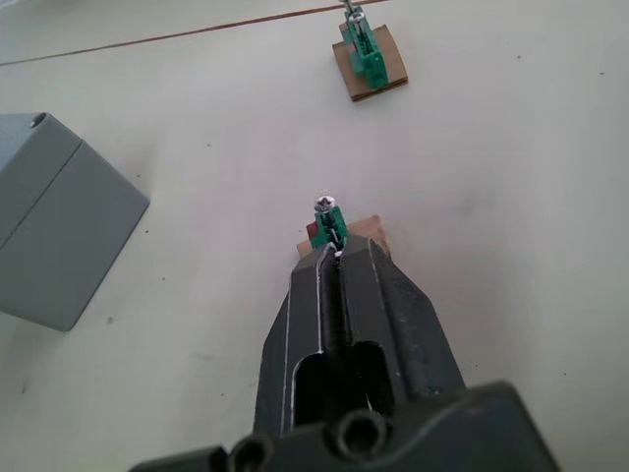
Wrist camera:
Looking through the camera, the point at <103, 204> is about 16.0cm away.
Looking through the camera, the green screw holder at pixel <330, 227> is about 10.7cm away.
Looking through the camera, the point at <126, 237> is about 17.3cm away.
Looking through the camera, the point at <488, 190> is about 12.3cm away.
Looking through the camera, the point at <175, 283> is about 14.8cm away.
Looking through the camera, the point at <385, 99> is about 15.5cm away.
